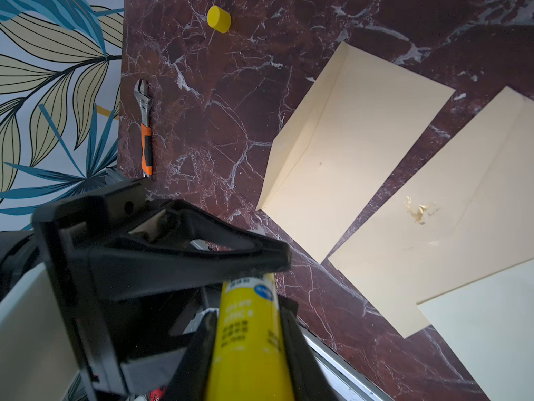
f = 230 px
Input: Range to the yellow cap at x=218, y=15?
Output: 32.1 cm
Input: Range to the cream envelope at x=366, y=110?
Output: 25.1 cm
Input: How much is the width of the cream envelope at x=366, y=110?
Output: 12.8 cm
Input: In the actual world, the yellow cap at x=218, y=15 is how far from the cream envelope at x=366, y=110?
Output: 23.2 cm
